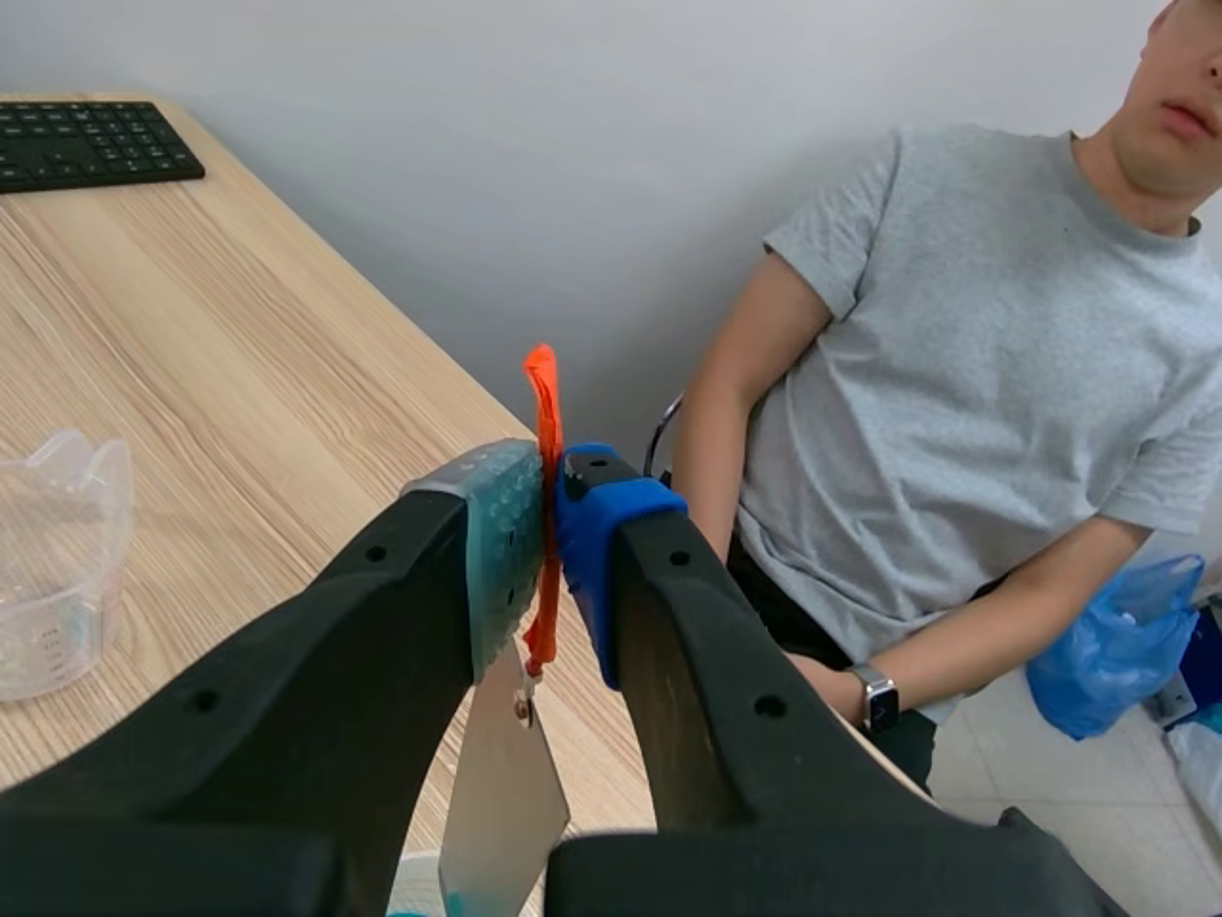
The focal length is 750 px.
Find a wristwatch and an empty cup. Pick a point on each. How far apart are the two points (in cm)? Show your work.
Wristwatch: pixel (877, 702), depth ≈ 70.7 cm
Empty cup: pixel (56, 558), depth ≈ 41.6 cm
Offset across the image ≈ 58.9 cm
Depth offset = 70.7 − 41.6 = 29.1 cm
Straight-line distance = √(offset across the image² + depth offset²) = √(58.9² + 29.1²) = 65.7 cm
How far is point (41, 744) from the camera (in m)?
0.356
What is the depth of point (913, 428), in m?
0.752
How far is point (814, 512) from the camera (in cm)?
77.9
